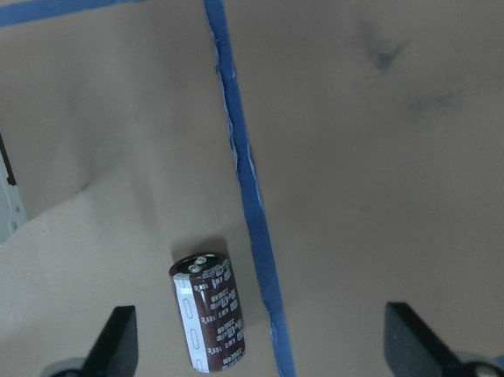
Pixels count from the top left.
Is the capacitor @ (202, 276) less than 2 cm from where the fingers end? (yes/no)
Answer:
No.
